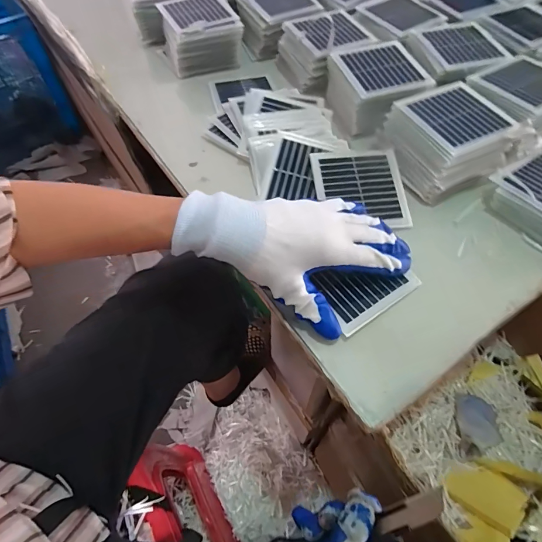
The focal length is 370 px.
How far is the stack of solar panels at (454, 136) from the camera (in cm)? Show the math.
Edge pixels: (403, 183), (519, 123)
Physical size ≈ 14.5 cm
Apparent size = sqrt((519 - 403)^2 + (183 - 123)^2) = 131 px
Distance = focal length * physical size / apparent size = 370 * 14.5 / 131 = 41.0 cm
